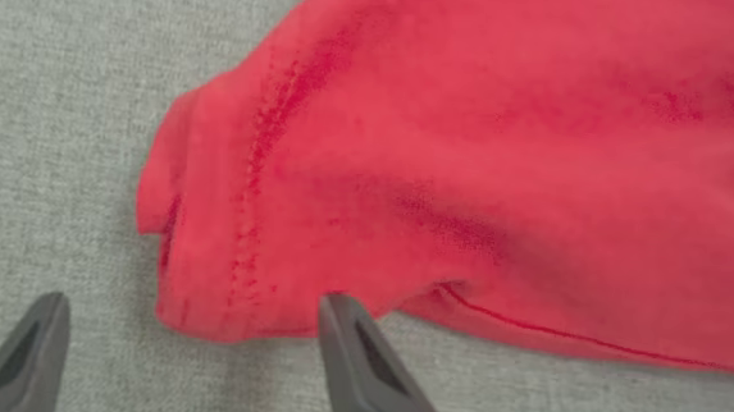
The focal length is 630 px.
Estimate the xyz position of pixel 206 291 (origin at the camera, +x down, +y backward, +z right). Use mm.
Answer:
(14, -100, -26)

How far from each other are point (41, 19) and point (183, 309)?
0.085 meters

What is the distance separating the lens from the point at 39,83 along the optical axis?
0.126m

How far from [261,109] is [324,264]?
3.0cm

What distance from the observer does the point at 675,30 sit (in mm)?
170

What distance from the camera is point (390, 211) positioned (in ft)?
0.405

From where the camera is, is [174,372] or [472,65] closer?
[174,372]

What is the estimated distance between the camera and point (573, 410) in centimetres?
14.4

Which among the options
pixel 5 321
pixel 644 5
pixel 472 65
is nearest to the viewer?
pixel 5 321

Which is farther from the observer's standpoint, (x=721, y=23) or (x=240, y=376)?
(x=721, y=23)

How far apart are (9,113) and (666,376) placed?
0.512 ft

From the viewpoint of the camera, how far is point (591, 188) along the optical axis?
140mm

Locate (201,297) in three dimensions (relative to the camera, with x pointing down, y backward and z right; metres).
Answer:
(0.015, -0.100, -0.027)

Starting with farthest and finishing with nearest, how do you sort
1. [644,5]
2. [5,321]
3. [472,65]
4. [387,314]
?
[644,5] > [472,65] > [387,314] > [5,321]

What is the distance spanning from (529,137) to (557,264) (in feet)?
0.094

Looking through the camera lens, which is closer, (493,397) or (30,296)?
(30,296)

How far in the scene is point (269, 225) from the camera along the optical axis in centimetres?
11.0

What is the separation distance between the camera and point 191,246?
0.100 meters

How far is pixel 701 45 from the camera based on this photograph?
17.1cm

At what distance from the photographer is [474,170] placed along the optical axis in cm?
13.0

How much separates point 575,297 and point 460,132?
0.041 metres

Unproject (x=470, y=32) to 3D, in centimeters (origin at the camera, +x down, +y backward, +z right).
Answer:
(-3.7, -14.8, 2.1)

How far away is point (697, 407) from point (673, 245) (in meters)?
0.041
